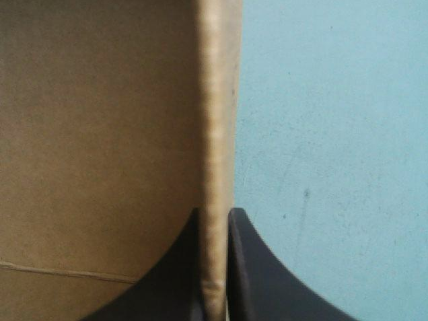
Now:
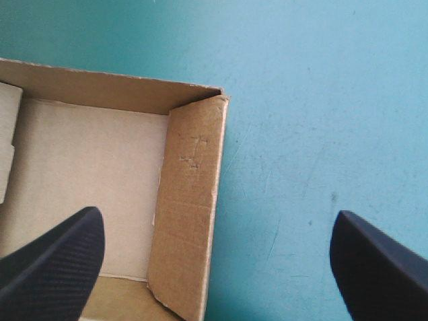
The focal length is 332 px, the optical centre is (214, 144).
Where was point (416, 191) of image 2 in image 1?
[380, 192]
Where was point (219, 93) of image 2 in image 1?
moved
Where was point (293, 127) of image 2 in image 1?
[272, 125]
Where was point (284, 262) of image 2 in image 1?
hidden
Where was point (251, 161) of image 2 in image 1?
[232, 154]
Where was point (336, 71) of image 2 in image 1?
[314, 78]
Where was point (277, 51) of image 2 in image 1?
[261, 54]
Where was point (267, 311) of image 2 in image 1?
hidden
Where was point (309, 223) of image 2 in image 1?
[283, 217]
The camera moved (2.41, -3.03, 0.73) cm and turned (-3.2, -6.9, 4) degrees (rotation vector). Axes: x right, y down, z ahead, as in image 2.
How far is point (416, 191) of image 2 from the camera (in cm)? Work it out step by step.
In image 1: (380, 192)
Lens distortion: small
Without the rotation = (380, 192) rotated by (3.2, 6.9, -4) degrees = (435, 162)
Parallax in y = 162 - 191 = -29 px
Pixels from centre = 162 - 144 = 18 px
Depth = (focal length × move down - pixels from centre × move ahead) / parallax = (332 × (-3.03) - 18 × 0.73) / (-29) = (-1005.96 - 13.14) / (-29) = -1019.1 / (-29) = 35.1 cm
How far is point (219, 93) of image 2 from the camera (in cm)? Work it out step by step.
In image 1: it moved, so can't triangulate
Estimated depth ≈ 26.3 cm
